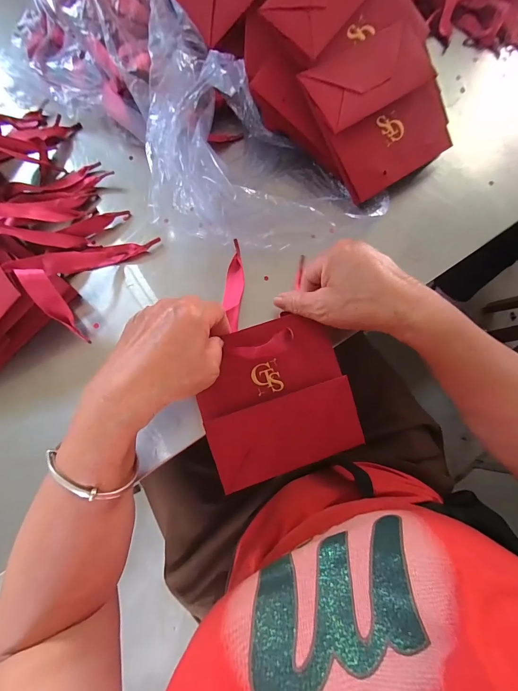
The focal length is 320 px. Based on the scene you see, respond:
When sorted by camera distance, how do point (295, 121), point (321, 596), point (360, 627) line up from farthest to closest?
1. point (295, 121)
2. point (321, 596)
3. point (360, 627)

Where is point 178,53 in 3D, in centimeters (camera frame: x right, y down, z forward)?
(-8.4, -30.3, 32.9)

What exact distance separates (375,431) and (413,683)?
286mm

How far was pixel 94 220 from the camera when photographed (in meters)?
0.354

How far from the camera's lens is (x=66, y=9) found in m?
0.359

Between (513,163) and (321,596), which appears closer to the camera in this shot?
(321,596)

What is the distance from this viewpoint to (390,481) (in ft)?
1.210

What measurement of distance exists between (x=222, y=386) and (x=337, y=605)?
0.184m

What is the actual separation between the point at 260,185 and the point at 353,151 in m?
0.106

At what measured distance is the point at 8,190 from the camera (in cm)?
35.8

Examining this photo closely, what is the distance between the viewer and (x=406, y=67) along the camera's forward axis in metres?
0.339

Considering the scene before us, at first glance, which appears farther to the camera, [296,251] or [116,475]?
[296,251]

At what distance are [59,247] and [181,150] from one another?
162 mm

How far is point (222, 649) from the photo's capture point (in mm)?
208

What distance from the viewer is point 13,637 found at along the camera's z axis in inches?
8.70

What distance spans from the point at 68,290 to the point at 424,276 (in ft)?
1.231

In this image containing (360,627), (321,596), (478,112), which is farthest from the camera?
(478,112)

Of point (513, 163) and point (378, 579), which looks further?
point (513, 163)

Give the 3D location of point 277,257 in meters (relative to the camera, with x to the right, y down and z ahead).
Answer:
(0.020, -0.095, 0.344)

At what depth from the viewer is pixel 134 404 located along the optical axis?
0.206 metres

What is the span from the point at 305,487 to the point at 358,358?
18.6 centimetres

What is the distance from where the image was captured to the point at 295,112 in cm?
34.3

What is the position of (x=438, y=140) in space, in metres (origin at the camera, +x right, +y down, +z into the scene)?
(0.210, -0.239, 0.370)
